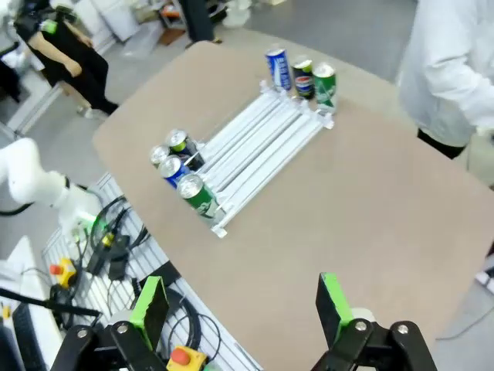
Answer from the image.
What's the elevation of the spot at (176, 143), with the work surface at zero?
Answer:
about 12.6 centimeters
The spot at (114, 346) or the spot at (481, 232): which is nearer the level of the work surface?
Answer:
the spot at (481, 232)
